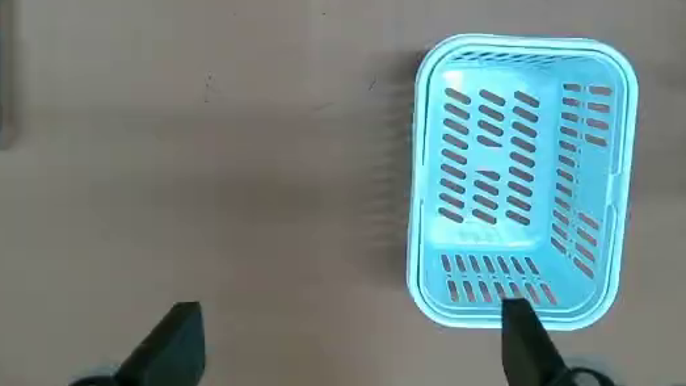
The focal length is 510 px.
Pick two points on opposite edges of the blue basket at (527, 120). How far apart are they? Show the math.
True size ~ 19.8 cm
Edges: (414, 178), (627, 187)
Size in the image = sqrt((627 - 414)**2 + (187 - 178)**2) = 213 px
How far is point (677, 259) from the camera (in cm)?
63.0
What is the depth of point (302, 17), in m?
0.593
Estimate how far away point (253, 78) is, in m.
0.601
